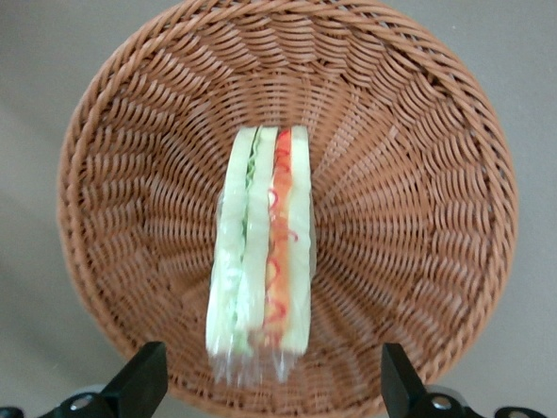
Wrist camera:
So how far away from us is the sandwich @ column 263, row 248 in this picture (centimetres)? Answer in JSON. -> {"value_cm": 18.9}
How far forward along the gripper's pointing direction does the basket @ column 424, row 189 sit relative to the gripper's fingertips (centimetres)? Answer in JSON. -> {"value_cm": 11.2}
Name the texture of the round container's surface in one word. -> Woven
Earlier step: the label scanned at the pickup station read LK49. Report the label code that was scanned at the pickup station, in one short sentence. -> The scanned label code was LK49.
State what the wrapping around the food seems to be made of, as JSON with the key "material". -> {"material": "clear plastic"}
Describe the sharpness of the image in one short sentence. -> The image is slightly soft, with little fine detail.
